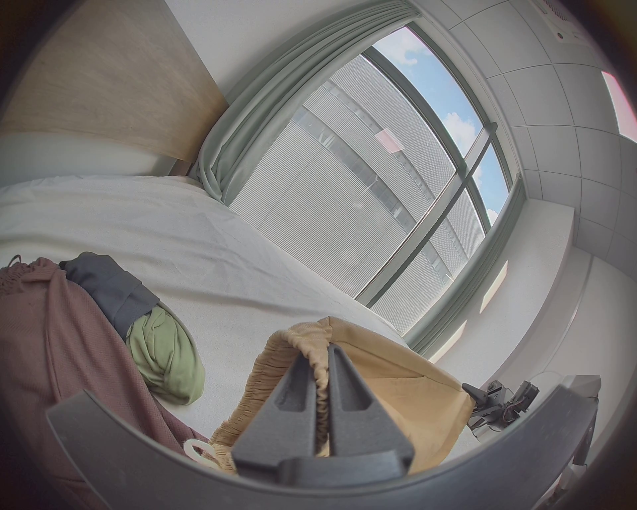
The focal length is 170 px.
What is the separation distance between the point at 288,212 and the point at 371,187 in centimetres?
63.9

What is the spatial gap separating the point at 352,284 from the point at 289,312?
40.00 inches

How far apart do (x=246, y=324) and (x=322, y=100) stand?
4.487ft

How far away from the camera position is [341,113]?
990mm

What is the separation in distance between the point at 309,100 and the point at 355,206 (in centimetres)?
82.8

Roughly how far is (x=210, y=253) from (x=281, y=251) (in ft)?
1.956

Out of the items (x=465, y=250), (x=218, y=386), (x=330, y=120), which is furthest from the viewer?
(x=465, y=250)

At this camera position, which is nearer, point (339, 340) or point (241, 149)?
point (339, 340)

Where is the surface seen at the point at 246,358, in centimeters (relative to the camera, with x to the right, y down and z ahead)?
(-13.0, 18.9, 27.2)

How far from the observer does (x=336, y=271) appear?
1.369m

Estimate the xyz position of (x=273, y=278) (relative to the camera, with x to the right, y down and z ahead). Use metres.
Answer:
(-0.166, 0.088, 0.635)

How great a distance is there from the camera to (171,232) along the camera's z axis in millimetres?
378

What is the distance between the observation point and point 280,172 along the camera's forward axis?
3.446 feet

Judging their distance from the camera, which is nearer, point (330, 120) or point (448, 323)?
point (330, 120)

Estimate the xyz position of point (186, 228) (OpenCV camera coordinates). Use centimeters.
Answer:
(-40.6, -8.2, 45.2)

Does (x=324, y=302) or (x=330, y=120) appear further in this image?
(x=330, y=120)

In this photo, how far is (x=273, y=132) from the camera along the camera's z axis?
0.830 meters

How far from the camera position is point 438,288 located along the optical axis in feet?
5.101

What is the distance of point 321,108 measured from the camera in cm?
95.5

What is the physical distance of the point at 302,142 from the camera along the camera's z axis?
1.016m

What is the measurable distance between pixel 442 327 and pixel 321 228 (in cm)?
172.6

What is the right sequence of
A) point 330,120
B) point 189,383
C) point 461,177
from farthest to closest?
1. point 461,177
2. point 330,120
3. point 189,383

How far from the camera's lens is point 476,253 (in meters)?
1.439
